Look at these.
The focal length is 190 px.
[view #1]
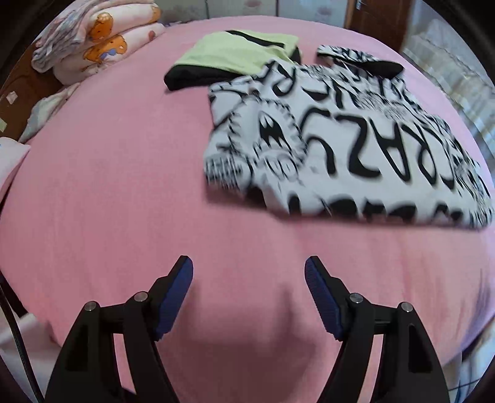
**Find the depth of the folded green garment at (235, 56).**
That's 12.0 in.

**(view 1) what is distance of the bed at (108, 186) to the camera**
I'd estimate 8.2 in.

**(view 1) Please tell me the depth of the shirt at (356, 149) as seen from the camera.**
I'd say 7.8 in.

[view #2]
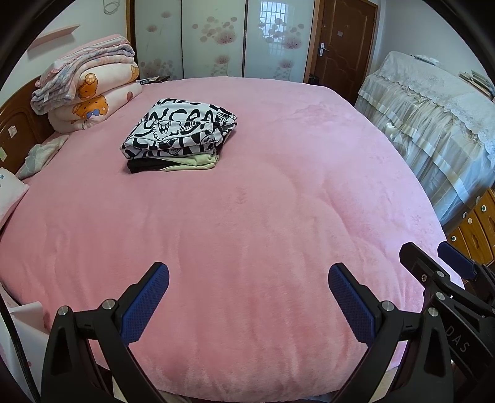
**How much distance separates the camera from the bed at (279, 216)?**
15.0 in or so.

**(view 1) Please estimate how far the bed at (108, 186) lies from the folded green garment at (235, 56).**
approx 13.8 in

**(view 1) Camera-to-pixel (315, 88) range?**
Estimated at 9.8 in.

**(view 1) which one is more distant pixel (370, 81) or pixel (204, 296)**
Pixel (370, 81), I'd say.

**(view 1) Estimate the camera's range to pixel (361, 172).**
Close to 7.3 in.

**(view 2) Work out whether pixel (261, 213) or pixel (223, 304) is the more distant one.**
Pixel (261, 213) is the farther one.

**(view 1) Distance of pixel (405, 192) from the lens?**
It's about 6.7 in away.

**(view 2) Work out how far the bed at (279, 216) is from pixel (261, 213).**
Somewhere around 1.4 in.

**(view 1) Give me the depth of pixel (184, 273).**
Its depth is about 4.0 in.

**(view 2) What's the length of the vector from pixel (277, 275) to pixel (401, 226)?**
Estimated: 14.2 in.

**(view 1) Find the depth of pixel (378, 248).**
It's roughly 6.4 in from the lens.

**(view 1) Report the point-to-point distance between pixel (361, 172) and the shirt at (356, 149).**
It comes to 1.4 in.

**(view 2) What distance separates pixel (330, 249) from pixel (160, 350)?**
approx 13.6 in

